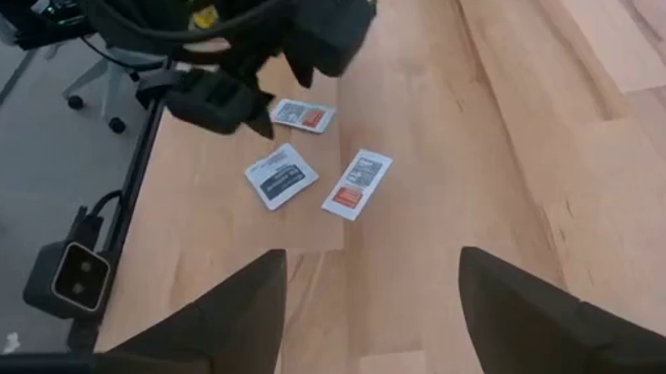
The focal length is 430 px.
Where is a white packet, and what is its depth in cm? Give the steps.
Location: (280, 175)
Endpoints: (257, 191), (302, 159)
Size in pixels = √((302 − 257)² + (191 − 159)²) = 55 px
True size ≈ 4.8 cm
Distance = focal length × true size / size in pixels = 430 × 4.8 / 55 = 37.5 cm
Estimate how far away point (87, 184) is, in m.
1.682
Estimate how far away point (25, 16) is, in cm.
60.0
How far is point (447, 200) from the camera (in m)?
0.319
